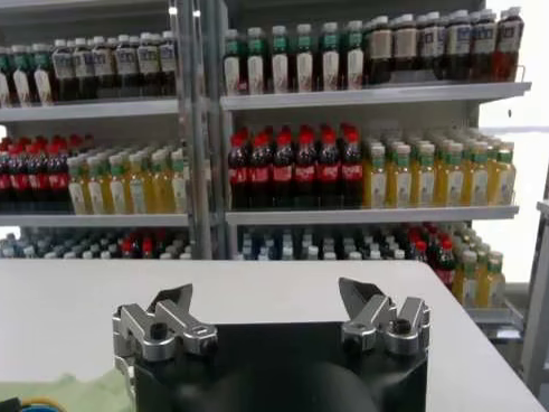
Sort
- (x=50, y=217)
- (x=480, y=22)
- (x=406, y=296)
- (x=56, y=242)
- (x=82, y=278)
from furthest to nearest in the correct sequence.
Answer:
(x=56, y=242) → (x=50, y=217) → (x=480, y=22) → (x=82, y=278) → (x=406, y=296)

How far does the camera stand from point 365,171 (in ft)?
3.826

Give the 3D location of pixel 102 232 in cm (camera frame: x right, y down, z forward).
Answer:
(-69.5, 10.6, 146.3)

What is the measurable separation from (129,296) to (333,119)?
42.38 inches

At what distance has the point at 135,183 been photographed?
3.919ft

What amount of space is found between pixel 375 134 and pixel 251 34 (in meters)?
0.586

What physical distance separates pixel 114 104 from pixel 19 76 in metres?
0.354

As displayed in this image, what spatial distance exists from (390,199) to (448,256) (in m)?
0.248

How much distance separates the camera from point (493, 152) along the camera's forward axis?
1.108 metres

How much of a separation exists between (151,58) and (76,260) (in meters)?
0.722

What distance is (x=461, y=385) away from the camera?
1.228 ft

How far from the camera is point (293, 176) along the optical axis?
1.176 m

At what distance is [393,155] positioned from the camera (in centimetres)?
113.9

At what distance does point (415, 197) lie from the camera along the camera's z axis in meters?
1.149

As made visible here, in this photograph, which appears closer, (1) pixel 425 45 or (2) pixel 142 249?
(1) pixel 425 45

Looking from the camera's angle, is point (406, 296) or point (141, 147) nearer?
point (406, 296)

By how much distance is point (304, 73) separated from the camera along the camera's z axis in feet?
3.663

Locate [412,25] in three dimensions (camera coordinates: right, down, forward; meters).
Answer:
(0.392, -0.514, 1.074)

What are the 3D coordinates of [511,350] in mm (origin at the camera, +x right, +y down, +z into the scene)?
(776, 474, 1232)

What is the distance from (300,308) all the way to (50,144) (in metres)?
1.217

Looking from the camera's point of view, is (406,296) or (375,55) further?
(375,55)

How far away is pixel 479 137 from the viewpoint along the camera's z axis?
1.200m

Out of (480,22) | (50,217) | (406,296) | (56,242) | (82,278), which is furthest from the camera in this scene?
(56,242)
